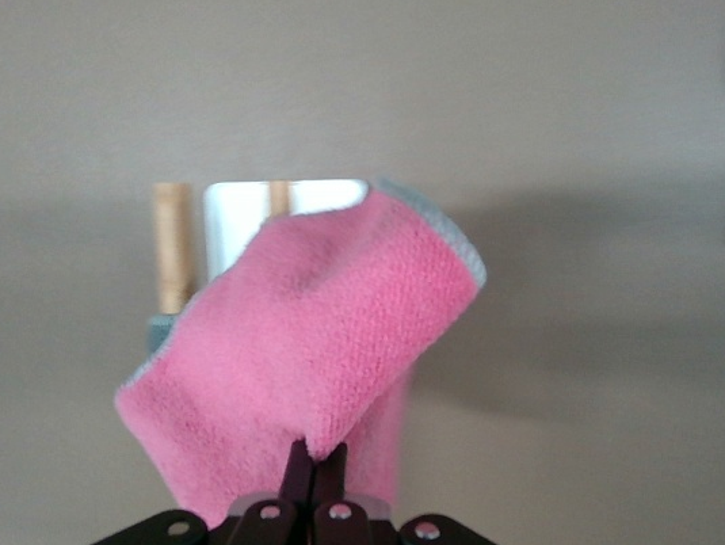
Measure pixel [659, 349] to the tray at [240, 212], straight line. (in cm) Use a full sentence. The Euclidean distance from pixel [659, 349] to the tray at [240, 212] measures 27.0 cm.
What is the direct line distance between the cloth at [308, 335] and pixel [411, 46], in cm? Use a full sentence. The straight-line distance between the cloth at [308, 335] and pixel [411, 46] is 22.1 cm.
Given 20 cm, is the cloth at [308, 335] nearer the camera than that? yes
Distance from camera to the tray at [240, 212]: does it exceed 16 cm? yes
Pixel [119, 518] to pixel [499, 460], how far, in cm? Use a full sentence. Pixel [119, 518] and pixel [499, 460] are 29.2 cm apart.
Please tell me the depth of pixel [119, 518] as seen from the camera. (in cm) Use a full sentence. From where the picture was taken, pixel [119, 518] is about 39.5 cm away.
